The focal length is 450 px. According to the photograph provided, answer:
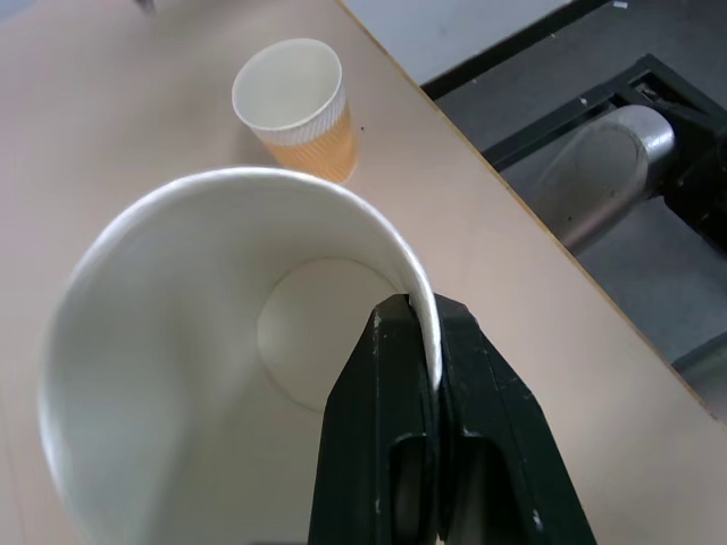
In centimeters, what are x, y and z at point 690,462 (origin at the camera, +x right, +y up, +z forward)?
(17.8, -10.3, 24.1)

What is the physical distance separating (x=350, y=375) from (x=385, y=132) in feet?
0.99

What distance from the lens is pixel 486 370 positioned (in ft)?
0.22

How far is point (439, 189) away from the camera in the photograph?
0.32 m

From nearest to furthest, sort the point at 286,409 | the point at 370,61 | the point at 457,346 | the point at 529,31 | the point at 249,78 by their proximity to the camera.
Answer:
the point at 457,346, the point at 286,409, the point at 249,78, the point at 370,61, the point at 529,31

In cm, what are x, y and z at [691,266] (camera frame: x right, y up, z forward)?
(71.2, 1.8, 96.1)

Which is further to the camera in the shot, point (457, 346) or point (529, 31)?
point (529, 31)

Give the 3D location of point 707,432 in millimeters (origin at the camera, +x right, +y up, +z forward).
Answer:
(190, -87, 245)

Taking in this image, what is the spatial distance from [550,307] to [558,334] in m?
0.02

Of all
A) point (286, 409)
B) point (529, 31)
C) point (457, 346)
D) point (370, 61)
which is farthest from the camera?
point (529, 31)

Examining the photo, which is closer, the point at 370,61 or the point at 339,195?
the point at 339,195

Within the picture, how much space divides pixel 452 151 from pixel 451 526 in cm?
29.6

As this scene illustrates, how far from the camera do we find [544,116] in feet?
3.35

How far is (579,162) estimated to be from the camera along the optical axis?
0.43 m

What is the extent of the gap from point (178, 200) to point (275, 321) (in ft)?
0.25

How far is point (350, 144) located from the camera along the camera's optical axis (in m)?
0.31

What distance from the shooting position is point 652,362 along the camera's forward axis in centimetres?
26.1

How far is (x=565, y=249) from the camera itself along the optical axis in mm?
292

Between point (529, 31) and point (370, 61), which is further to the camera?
point (529, 31)

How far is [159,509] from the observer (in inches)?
3.34

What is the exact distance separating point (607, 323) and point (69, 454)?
281 millimetres

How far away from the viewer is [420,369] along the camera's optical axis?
0.07 m

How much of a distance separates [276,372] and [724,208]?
0.44m
